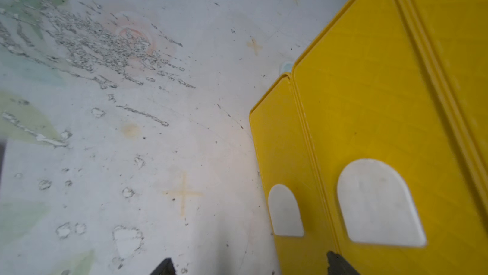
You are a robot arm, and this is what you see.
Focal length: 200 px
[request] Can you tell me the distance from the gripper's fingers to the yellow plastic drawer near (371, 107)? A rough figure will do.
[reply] About 9cm straight-line.
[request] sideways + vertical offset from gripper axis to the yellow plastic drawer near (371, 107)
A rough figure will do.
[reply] Shift 6cm right and 6cm up.
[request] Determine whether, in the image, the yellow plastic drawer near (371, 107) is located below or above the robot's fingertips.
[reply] The yellow plastic drawer near (371, 107) appears above the robot's fingertips in the image.
